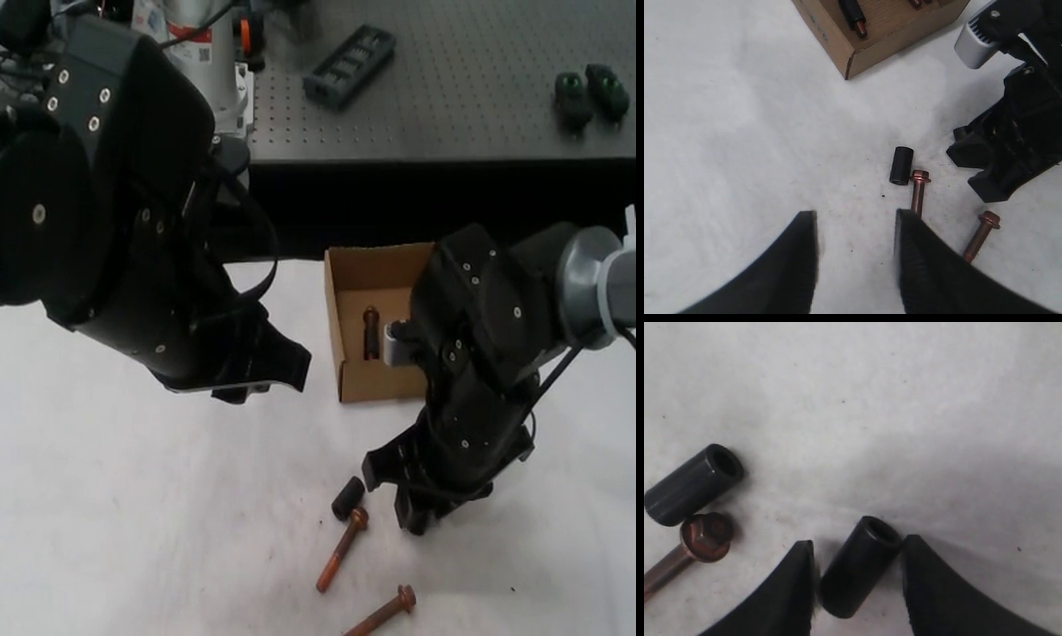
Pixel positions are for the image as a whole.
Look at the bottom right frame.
Input: How long is the black sleeve seen at x=857, y=568 from one end to the other?
Output: 3.7 cm
Input: Give me the width of the black sleeve seen at x=857, y=568, please.
Output: 1.7 cm
Input: Estimate how far from the lens the black sleeve seen at x=857, y=568 is.
Output: 10.7 cm
